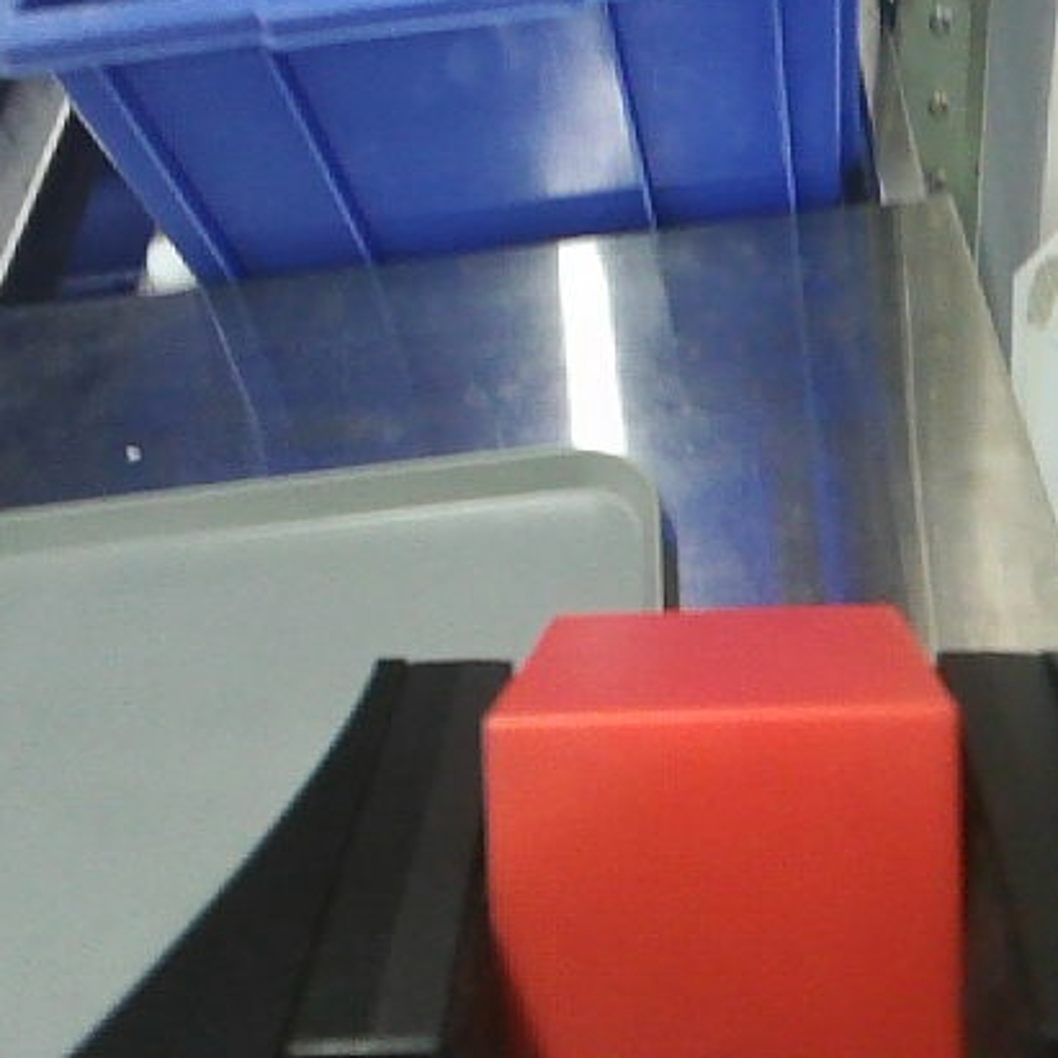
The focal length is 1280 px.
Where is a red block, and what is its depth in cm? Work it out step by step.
Location: (722, 812)
Endpoints: (484, 843), (965, 828)
Apparent size = sqrt((965 - 484)**2 + (843 - 828)**2) = 481 px
Real size ~ 3.5 cm
Depth = focal length * real size / apparent size = 1280 * 3.5 / 481 = 9.3 cm
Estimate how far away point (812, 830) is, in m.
0.09
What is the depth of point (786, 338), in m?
0.50
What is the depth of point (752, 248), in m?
0.54
